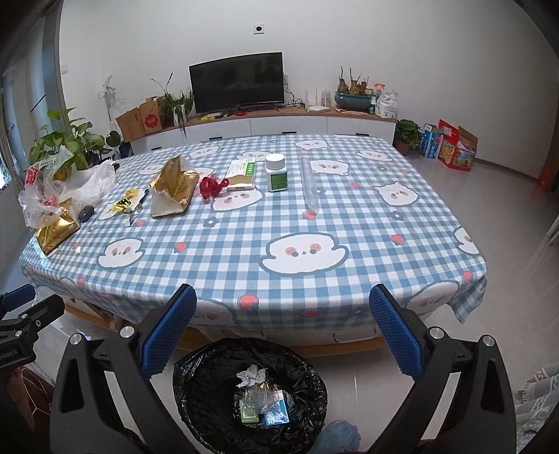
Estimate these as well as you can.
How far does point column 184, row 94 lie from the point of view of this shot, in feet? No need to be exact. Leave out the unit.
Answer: 5
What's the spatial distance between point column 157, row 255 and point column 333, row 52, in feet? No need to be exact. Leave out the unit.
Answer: 6
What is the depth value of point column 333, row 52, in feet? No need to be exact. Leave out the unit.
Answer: 4
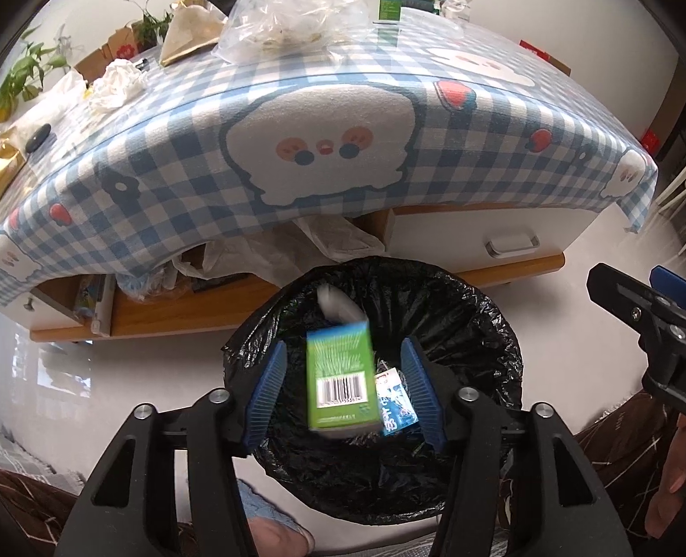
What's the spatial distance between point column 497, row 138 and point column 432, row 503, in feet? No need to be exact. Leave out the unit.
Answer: 1
